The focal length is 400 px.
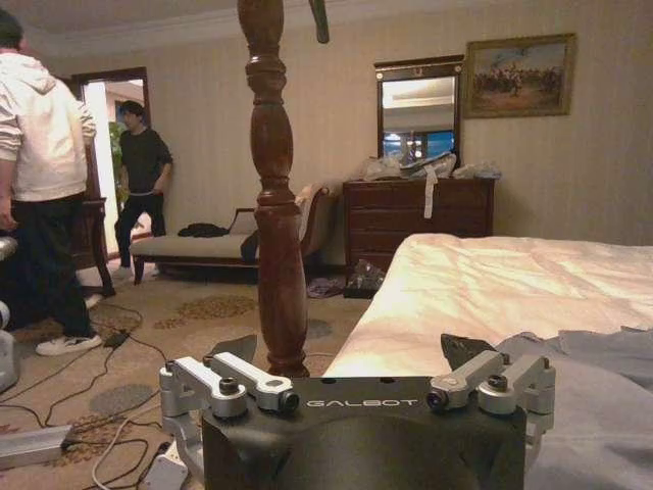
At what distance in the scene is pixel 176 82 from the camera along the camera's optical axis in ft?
13.512

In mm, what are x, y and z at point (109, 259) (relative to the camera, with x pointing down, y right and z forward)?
(125, -2710, 4954)

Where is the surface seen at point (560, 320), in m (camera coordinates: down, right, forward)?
(0.123, 0.408, 0.699)

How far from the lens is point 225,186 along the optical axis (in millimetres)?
4163

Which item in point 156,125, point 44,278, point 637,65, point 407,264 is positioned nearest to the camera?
point 407,264

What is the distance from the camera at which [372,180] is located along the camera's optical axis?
332.7cm

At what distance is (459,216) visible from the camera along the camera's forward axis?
3149 millimetres

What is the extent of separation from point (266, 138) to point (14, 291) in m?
2.911

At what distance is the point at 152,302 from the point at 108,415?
1.636 m

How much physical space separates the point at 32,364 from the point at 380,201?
2511 millimetres

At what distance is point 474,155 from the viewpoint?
3.534 metres

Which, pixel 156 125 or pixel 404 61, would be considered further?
pixel 156 125

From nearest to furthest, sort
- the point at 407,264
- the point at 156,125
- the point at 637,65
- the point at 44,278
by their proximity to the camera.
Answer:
1. the point at 407,264
2. the point at 44,278
3. the point at 637,65
4. the point at 156,125

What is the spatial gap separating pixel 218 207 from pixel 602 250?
3535mm

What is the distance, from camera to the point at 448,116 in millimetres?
3495

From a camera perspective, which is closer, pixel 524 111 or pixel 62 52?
pixel 524 111

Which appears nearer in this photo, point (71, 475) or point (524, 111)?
point (71, 475)

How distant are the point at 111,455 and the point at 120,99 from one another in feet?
14.071

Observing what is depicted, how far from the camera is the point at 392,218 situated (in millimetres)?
3283

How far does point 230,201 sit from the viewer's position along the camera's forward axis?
4.182m

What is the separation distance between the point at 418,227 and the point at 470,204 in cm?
43.1

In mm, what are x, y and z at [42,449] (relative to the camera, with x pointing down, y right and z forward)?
(657, -939, 1307)

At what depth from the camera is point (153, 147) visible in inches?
161.30
